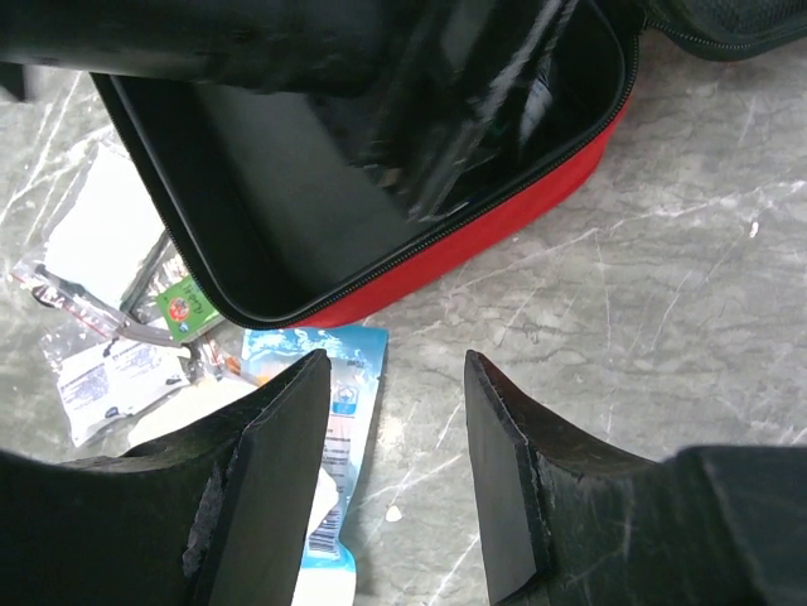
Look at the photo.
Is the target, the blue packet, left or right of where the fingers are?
Left.
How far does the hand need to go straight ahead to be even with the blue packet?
Approx. 0.092 m.
